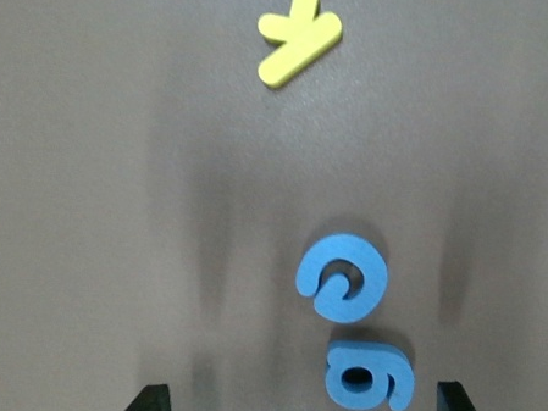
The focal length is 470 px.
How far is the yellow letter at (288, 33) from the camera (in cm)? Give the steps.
Physical size ≈ 2.1 cm
Opposite edges: (273, 13), (311, 62)
Size in pixels = √((311 − 273)² + (62 − 13)²) = 62 px
Depth = focal length × physical size ÷ size in pixels = 470 × 2.1 ÷ 62 = 15.9 cm
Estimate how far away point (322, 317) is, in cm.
17.7
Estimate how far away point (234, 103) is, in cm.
16.9
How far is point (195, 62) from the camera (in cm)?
16.7
